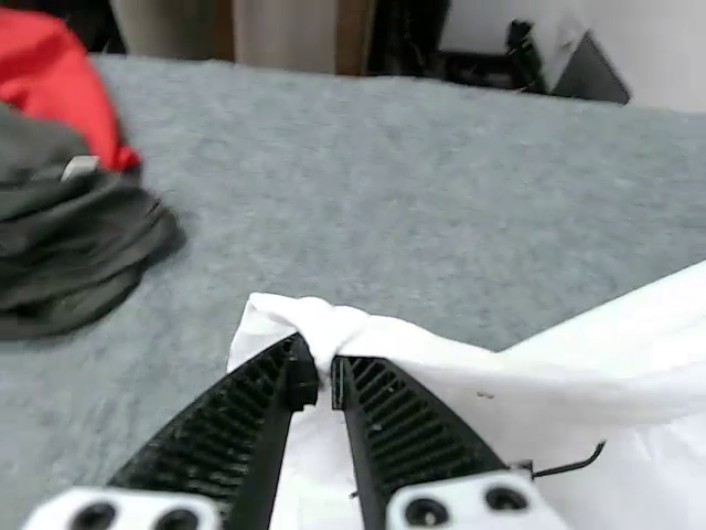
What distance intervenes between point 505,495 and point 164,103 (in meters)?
0.410

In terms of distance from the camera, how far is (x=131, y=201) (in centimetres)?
29.8

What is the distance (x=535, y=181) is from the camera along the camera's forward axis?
389 mm

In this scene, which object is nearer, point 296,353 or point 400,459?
point 400,459

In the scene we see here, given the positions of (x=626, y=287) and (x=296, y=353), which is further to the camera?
(x=626, y=287)

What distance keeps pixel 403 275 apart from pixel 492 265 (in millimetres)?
62

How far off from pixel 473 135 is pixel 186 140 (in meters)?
0.231

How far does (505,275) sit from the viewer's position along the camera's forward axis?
33.2 cm

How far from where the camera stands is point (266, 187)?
364 mm

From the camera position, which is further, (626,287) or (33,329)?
(626,287)

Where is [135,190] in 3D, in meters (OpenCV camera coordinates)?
(-0.121, -0.041, 0.299)

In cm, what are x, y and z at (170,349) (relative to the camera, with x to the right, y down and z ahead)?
(-9.5, 5.0, 28.2)

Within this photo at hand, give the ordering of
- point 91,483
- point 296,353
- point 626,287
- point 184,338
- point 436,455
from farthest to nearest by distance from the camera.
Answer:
1. point 626,287
2. point 184,338
3. point 91,483
4. point 296,353
5. point 436,455

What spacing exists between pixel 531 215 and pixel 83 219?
296 mm

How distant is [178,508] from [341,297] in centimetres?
24.2

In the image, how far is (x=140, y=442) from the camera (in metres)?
0.251

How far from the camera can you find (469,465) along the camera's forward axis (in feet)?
0.281

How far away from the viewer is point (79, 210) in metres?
0.281

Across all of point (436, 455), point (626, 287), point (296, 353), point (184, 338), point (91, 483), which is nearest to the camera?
point (436, 455)

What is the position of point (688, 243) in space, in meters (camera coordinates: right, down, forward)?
(0.252, -0.012, 0.362)

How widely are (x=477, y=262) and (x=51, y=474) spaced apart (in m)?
0.269

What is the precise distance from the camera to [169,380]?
0.271 metres

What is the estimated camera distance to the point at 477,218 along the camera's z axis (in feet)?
1.185
